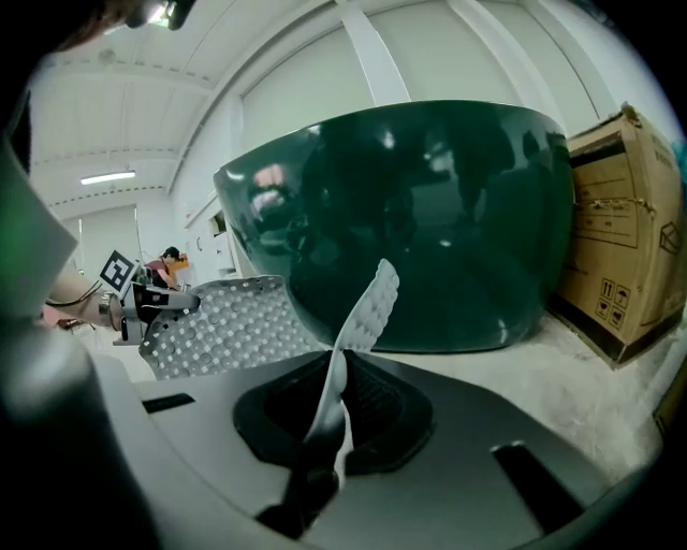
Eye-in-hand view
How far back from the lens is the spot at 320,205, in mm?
309 mm
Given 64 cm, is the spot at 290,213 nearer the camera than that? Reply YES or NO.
YES
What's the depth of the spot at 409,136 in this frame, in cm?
19.9 cm
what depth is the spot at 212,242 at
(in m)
0.950 m
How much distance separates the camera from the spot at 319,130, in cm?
24.2 cm
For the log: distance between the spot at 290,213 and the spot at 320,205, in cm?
8.0 cm
